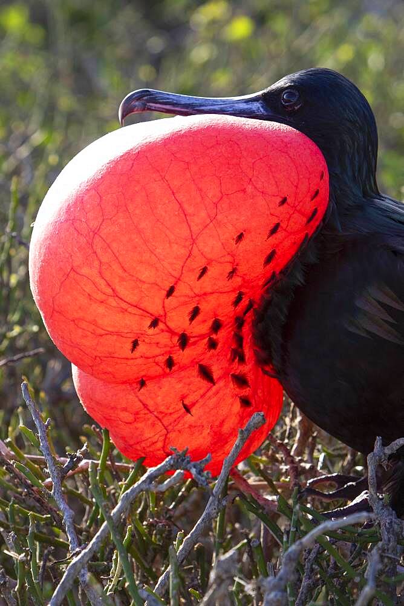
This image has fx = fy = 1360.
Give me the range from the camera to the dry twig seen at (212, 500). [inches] 33.1 inches
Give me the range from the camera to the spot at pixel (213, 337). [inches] 36.5 inches
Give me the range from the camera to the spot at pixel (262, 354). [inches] 38.5 inches
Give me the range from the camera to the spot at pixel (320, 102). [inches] 39.2 inches
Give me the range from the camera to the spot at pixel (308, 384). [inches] 38.2 inches
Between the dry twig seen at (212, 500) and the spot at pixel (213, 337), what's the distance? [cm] 13.2 centimetres
